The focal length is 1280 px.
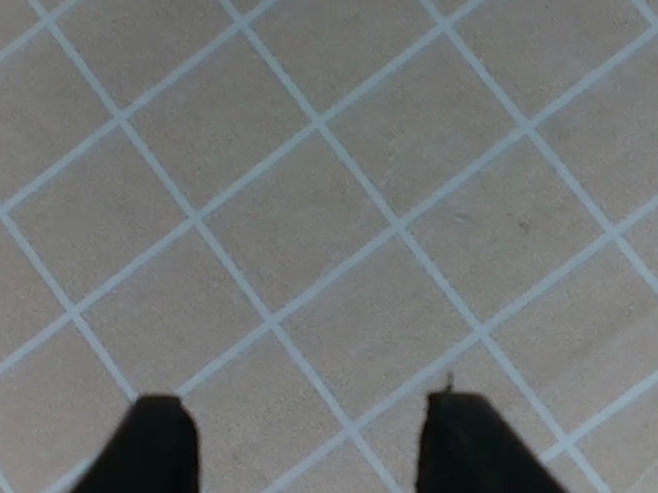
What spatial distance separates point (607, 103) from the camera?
378mm

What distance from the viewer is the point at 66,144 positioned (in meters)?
0.40

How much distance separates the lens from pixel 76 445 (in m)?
0.39

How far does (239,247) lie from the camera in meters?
0.39

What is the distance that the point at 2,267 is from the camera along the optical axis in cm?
39.6

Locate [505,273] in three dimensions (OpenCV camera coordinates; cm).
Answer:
(5.2, 0.8, 38.0)

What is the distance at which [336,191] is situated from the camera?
0.39 meters

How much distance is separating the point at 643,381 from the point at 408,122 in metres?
0.10

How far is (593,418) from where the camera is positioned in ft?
1.23

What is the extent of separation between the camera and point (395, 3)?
1.263 ft

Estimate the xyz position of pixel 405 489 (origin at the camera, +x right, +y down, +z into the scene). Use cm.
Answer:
(2.2, 7.1, 38.1)

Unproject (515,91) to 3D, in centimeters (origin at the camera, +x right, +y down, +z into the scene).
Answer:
(5.5, -4.6, 38.1)

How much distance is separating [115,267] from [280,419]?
0.224ft

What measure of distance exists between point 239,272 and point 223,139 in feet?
0.13

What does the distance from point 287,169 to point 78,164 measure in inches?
2.58

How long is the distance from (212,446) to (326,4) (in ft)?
0.45

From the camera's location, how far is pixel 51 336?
39.3 centimetres
